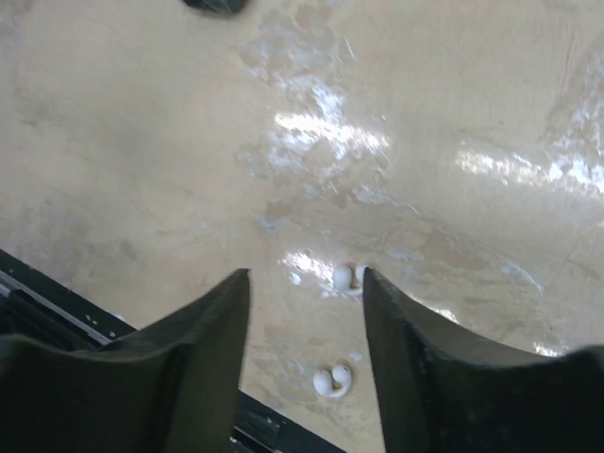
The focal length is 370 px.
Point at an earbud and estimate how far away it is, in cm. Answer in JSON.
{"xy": [341, 375], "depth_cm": 26.5}
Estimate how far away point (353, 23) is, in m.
0.255
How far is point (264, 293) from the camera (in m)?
0.292
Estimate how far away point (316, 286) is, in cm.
27.3
